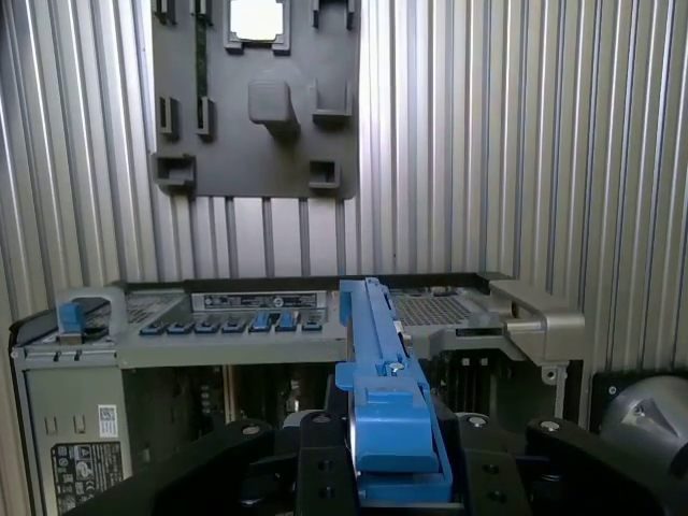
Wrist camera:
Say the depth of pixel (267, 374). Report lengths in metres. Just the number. 0.468
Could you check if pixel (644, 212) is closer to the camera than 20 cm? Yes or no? No.
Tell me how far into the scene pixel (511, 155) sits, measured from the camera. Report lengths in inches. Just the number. 18.6
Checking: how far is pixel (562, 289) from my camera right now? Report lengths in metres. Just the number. 0.495
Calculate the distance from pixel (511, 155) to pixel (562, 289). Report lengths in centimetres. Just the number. 16.8
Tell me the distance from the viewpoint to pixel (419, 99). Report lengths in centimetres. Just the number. 46.0
